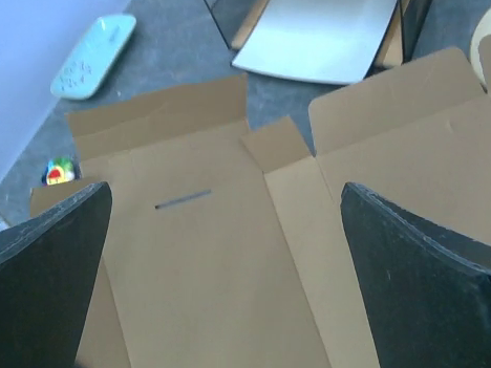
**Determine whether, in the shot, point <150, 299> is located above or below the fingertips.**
below

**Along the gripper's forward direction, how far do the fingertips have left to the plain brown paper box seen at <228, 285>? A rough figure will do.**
3 inches

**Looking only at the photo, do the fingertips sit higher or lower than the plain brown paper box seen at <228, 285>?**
higher

